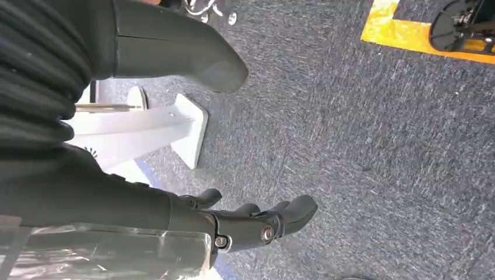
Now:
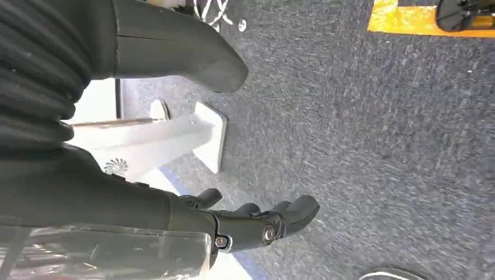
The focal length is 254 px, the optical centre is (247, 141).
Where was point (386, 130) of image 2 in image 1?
[369, 142]
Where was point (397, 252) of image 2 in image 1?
[369, 263]
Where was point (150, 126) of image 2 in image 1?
[127, 115]
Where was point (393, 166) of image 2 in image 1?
[373, 179]
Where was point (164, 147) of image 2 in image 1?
[139, 138]
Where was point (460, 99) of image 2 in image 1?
[445, 119]
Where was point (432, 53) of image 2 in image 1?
[422, 71]
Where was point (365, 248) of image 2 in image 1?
[338, 257]
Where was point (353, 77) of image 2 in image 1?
[341, 86]
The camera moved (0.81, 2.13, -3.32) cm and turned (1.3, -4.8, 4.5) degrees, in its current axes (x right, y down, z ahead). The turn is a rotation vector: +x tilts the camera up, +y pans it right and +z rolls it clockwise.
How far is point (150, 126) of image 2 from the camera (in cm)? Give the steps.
Same point in image 1: (127, 115)
Lens distortion: small
Corrected for the turn = (127, 115) rotated by (-1.3, 4.8, -4.5) degrees = (151, 130)
Parallax in y = 130 - 126 = 4 px, too small to triangulate
Depth by eye ≈ 118.6 cm
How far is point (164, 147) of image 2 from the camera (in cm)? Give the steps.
Same point in image 1: (139, 138)
Lens distortion: small
Corrected for the turn = (139, 138) rotated by (-1.3, 4.8, -4.5) degrees = (164, 151)
Parallax in y = 151 - 147 = 4 px, too small to triangulate
Depth by eye ≈ 113.3 cm
